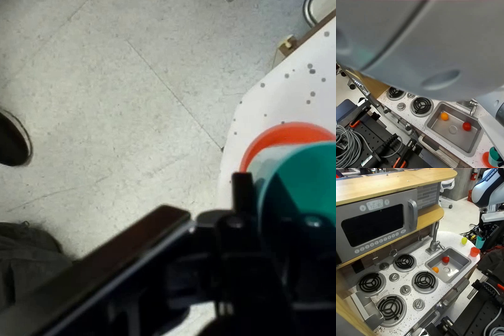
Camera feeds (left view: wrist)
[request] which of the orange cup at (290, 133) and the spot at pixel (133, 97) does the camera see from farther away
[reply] the spot at pixel (133, 97)
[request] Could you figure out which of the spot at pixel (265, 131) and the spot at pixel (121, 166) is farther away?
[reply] the spot at pixel (121, 166)
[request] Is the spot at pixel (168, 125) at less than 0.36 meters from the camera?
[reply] nope
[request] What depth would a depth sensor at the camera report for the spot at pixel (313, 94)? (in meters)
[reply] 0.265 meters
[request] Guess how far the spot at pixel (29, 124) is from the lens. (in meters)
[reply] 0.886 meters
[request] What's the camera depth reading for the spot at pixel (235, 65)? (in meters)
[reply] 0.784 meters
